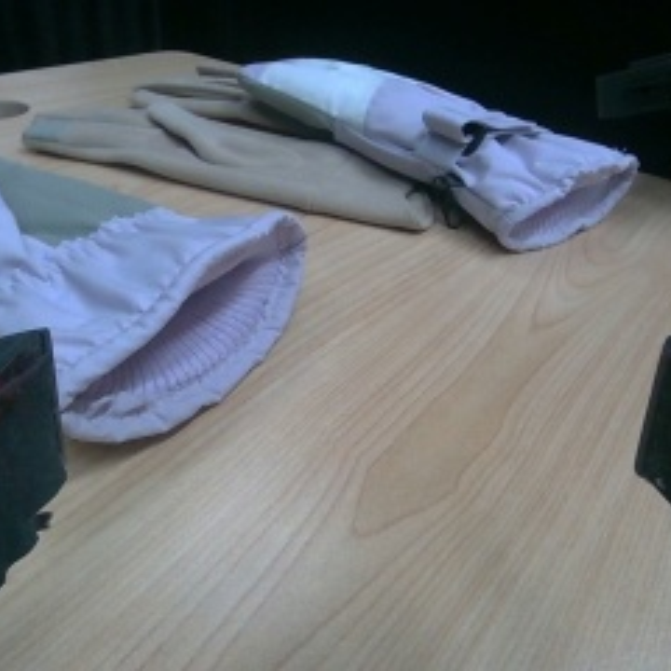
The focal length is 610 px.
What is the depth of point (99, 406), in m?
0.164
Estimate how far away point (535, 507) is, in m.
0.166
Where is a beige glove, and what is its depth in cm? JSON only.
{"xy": [300, 174], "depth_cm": 33.9}
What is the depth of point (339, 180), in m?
0.335
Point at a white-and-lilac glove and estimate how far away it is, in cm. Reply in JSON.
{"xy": [535, 180], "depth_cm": 28.8}
